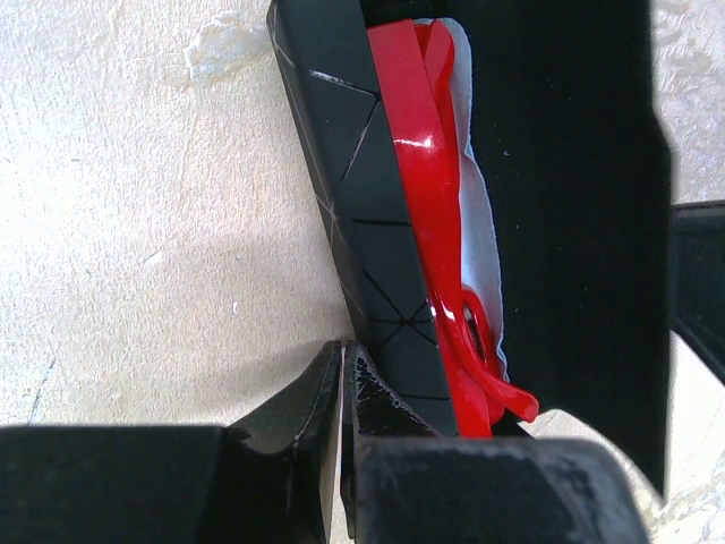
| the point at (x=472, y=76) depth (from camera) (cm) | 14.7 |
| the case at pixel (x=363, y=204) depth (from camera) (cm) | 12.4 |
| the point at (x=310, y=47) depth (from camera) (cm) | 10.8 |
| the pale cloth at pixel (x=485, y=238) depth (from camera) (cm) | 15.9 |
